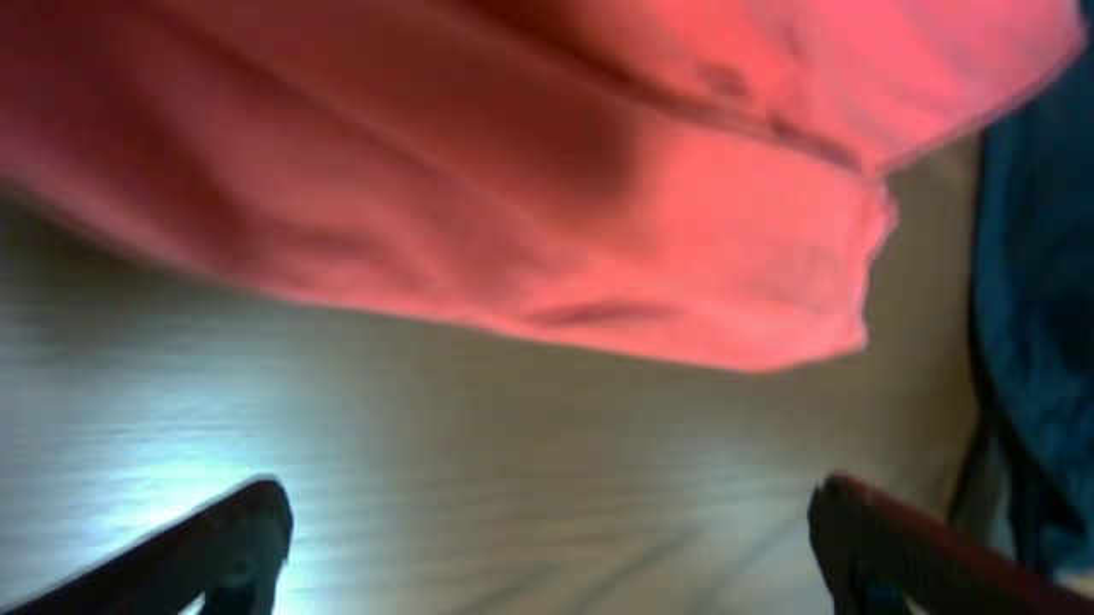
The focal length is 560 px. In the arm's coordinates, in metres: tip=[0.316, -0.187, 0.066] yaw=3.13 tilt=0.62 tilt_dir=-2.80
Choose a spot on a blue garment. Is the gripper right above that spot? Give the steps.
Blue garment: pixel (1035, 228)
Going straight down, the gripper lands at: (399, 370)
Offset right in the image ≈ 0.411 m
Offset up in the image ≈ 0.020 m
Image right, in the arm's axes = (cos(yaw), sin(yaw)) = (cos(3.13), sin(3.13)) = (-1.000, 0.012)
Image up, in the arm's axes = (-sin(yaw), cos(yaw)) = (-0.012, -1.000)
Move = offset right × image right + offset up × image up = 0.411 × (-1.000, 0.012) + 0.020 × (-0.012, -1.000) = (-0.411, -0.015) m
New position = tip + move = (0.316, -0.187) + (-0.411, -0.015) = (-0.095, -0.202) m
Length of the move = √((-0.411)² + (-0.015)²) = 0.411 m
Lined up (within 0.02 m)? 0.411 ≥ 0.02, so no
